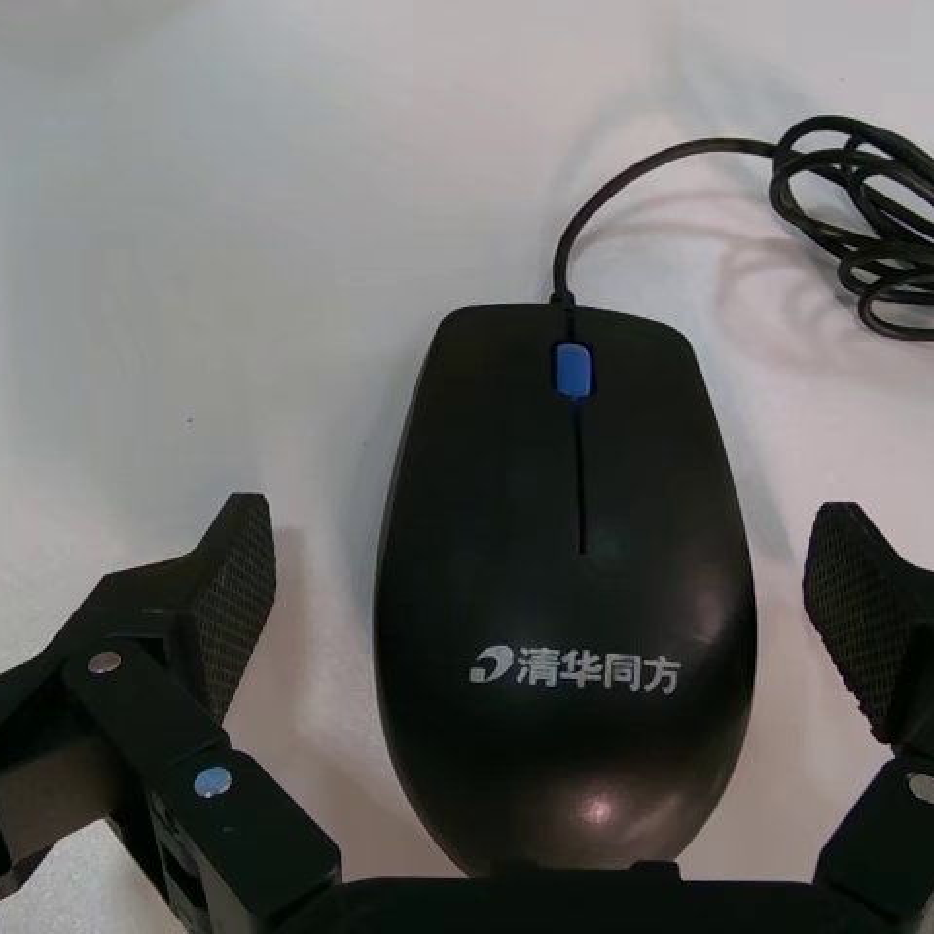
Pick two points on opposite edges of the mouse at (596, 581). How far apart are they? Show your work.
Real size ≈ 6.1 cm
Endpoints: (377, 592), (752, 574)
Size in pixels = √((752 − 377)² + (592 − 574)²) = 375 px
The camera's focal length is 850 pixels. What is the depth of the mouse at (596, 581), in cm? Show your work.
Distance = focal length × real size / size in pixels = 850 × 6.1 / 375 = 13.8 cm
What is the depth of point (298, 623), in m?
0.16
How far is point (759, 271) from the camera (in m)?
0.21
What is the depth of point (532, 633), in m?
0.12
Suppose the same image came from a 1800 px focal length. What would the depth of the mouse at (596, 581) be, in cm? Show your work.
Distance = focal length × real size / size in pixels = 1800 × 6.1 / 375 = 29.3 cm
